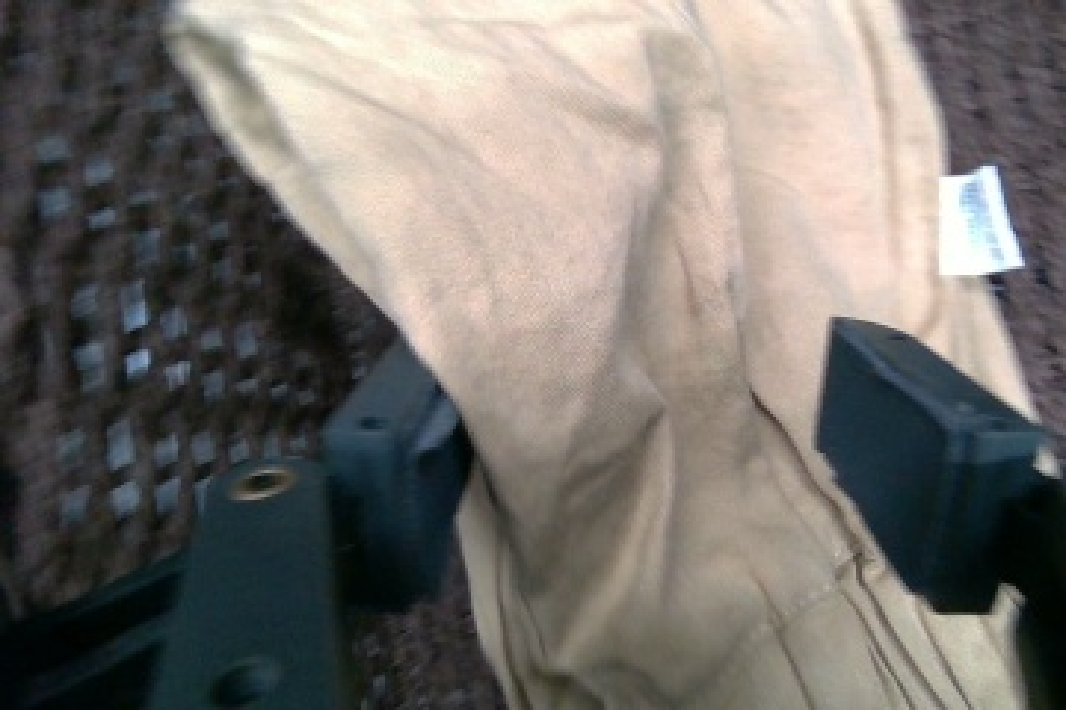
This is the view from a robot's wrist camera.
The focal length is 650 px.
The small white label @ (981,252) is roughly 0.7in across.
The actual length of the small white label @ (981,252) is close to 1.2in.
The small white label @ (981,252) sits 7.0in from the camera.
